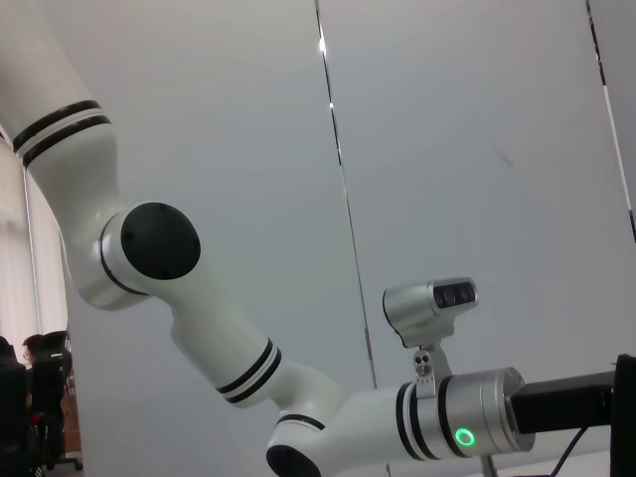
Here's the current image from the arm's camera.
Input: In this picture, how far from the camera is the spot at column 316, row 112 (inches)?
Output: 33.5 inches
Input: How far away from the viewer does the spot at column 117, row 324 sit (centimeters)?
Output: 79.5 centimeters
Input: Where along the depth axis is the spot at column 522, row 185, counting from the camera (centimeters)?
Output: 85.9 centimeters
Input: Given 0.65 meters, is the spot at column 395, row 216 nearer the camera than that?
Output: nope
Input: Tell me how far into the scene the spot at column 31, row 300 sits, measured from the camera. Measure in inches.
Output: 126.5 inches
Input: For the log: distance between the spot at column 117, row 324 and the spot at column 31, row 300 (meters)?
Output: 2.745 meters
